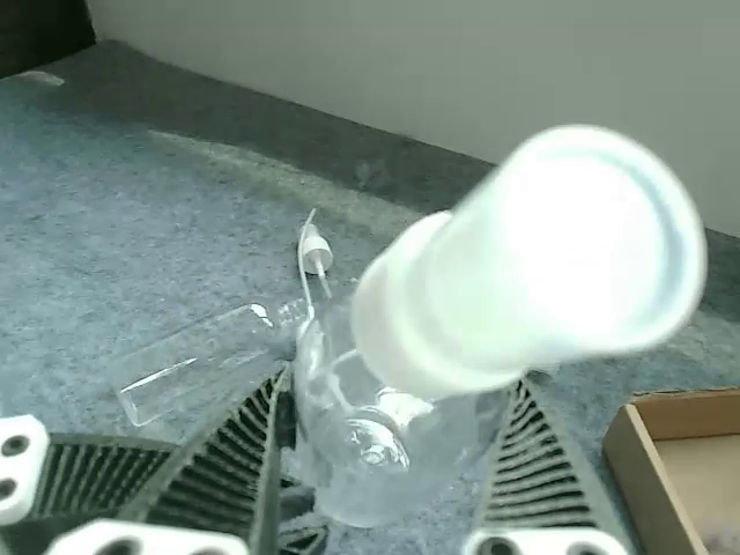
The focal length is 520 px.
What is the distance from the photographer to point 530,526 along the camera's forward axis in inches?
3.28

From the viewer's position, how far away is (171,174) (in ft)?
1.514

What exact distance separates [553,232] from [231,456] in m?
0.066

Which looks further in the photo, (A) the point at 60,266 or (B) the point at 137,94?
(B) the point at 137,94

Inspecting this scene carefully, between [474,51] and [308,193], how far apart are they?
0.598 ft

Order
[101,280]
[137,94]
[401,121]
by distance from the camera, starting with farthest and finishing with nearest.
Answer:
1. [137,94]
2. [401,121]
3. [101,280]

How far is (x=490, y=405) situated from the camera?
111mm

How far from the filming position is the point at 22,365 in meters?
0.312

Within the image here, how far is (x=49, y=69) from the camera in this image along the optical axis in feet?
1.997

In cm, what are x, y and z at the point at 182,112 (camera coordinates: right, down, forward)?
(-20.8, -17.2, 54.2)

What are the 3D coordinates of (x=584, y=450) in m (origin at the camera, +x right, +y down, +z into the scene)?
(0.109, 0.093, 0.283)

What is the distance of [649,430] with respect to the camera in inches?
10.95

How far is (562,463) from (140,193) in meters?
0.431

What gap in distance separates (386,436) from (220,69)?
58.3cm

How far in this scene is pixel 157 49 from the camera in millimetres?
626

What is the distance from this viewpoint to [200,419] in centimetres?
29.1

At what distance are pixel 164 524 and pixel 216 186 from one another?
1.342 ft

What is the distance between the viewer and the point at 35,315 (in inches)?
13.45

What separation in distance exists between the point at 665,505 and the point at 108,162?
48.8cm

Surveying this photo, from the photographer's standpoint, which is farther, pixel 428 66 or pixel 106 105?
pixel 106 105

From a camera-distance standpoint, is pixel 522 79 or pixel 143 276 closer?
pixel 143 276

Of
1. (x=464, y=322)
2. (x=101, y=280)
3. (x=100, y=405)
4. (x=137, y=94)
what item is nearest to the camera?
(x=464, y=322)

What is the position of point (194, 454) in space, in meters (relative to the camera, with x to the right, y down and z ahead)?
(-0.031, 0.029, 0.085)
